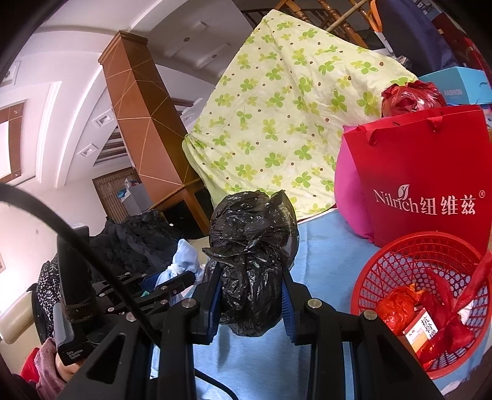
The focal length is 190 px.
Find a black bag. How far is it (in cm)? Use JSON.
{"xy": [252, 262], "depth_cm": 11.2}
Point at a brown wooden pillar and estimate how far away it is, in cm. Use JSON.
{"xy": [144, 122], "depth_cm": 110.2}
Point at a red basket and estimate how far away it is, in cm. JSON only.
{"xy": [399, 267], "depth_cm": 24.8}
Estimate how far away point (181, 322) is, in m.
0.064
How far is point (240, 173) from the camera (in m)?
1.202
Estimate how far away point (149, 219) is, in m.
1.207
